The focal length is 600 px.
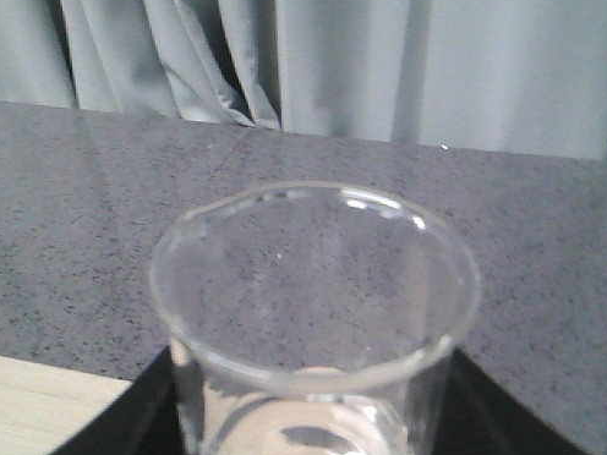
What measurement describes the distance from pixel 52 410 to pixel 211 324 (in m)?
0.225

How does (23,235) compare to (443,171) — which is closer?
(23,235)

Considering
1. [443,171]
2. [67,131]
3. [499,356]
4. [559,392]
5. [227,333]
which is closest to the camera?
[227,333]

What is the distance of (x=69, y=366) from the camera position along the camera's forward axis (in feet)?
1.120

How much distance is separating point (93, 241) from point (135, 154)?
0.442 feet

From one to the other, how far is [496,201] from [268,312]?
0.384m

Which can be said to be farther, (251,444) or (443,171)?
(443,171)

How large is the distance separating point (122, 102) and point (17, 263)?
244 mm

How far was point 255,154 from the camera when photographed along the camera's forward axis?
54.5 cm

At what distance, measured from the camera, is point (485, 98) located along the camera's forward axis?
1.720 ft

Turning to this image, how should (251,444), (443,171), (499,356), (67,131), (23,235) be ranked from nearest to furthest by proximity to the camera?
(251,444)
(499,356)
(23,235)
(443,171)
(67,131)

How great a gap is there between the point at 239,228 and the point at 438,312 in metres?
0.067

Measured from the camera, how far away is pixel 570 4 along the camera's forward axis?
1.472 feet

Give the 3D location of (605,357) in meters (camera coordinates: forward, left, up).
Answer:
(0.329, -0.165, -0.071)

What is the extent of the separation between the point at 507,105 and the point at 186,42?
0.289 m

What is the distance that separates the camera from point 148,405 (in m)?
0.090

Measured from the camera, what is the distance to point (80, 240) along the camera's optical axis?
0.444m

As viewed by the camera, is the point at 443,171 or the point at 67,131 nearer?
the point at 443,171

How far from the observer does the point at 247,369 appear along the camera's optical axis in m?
0.068

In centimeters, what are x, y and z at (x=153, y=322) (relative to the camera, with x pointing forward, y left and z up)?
(36.7, 9.1, -5.8)

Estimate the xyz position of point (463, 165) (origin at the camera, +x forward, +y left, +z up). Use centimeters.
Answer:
(51.1, -13.7, 5.3)

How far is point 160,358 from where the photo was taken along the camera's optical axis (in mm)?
106

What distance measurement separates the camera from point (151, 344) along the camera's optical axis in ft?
1.155
